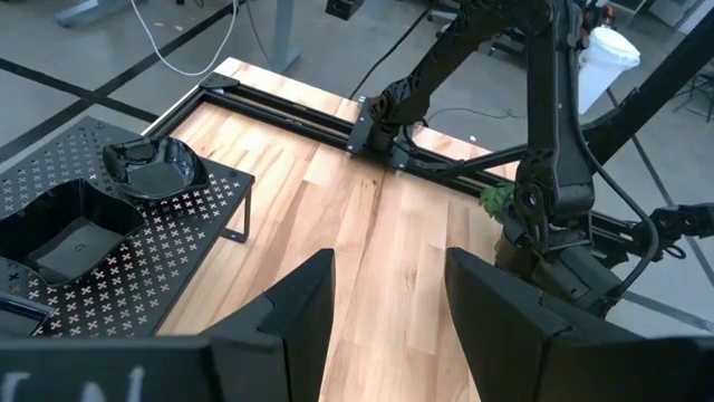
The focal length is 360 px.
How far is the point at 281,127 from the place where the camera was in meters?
0.723

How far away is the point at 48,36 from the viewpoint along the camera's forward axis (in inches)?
79.67

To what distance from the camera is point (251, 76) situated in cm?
80.2

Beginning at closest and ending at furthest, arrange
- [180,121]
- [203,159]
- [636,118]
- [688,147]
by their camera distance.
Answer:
[203,159] → [636,118] → [180,121] → [688,147]

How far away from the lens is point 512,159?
0.659 metres

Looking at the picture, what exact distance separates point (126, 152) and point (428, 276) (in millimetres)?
445

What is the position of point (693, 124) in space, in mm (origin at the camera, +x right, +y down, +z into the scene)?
(3582, -855, 3837)

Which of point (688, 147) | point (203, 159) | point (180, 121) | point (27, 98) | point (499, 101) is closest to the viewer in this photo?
point (203, 159)

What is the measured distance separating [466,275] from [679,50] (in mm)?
633

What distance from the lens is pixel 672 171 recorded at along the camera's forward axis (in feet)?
9.759

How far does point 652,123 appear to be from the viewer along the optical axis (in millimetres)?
3547

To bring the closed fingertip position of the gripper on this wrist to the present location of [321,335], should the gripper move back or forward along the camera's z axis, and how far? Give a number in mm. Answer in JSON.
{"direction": "back", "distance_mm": 23}

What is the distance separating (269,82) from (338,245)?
1.457 ft

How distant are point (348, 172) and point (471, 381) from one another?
0.402m

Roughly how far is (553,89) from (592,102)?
3345mm

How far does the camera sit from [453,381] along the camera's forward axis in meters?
0.479

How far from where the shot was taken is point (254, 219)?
56.5 centimetres

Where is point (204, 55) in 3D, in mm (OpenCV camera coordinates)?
(-999, -958, 2308)

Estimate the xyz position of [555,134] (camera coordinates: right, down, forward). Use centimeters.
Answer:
(20.8, -7.4, 38.2)

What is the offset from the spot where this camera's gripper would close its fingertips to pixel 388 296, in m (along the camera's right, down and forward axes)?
(0.033, 0.118, 0.427)

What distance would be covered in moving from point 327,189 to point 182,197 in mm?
288

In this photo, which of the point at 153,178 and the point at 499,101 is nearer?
the point at 153,178

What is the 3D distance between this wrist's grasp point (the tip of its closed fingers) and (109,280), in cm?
31.4

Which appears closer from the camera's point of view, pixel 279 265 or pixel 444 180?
pixel 279 265

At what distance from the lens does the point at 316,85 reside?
242.1 centimetres

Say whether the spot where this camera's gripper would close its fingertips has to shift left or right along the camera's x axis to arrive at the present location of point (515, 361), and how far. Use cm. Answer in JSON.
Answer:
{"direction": "right", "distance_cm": 1.9}

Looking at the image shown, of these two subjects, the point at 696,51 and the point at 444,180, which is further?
the point at 444,180
